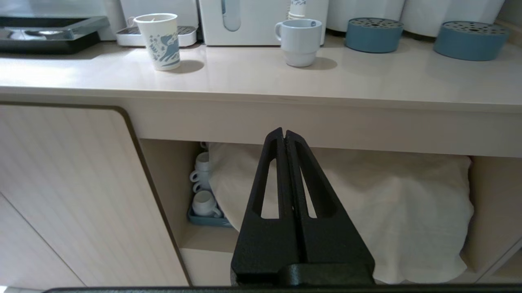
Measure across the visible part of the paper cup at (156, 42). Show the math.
True size ≈ 6.1 cm
Edges: (144, 43), (178, 41)
Apparent size = √((178 − 144)² + (43 − 41)²) = 34 px
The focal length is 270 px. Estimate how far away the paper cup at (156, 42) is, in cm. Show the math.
Distance = focal length × true size ÷ apparent size = 270 × 6.1 ÷ 34 = 48.4 cm
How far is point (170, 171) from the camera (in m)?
0.680
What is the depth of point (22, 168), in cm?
59.5
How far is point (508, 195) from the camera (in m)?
0.610
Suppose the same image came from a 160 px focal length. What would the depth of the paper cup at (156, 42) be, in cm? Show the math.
Distance = focal length × true size ÷ apparent size = 160 × 6.1 ÷ 34 = 28.7 cm
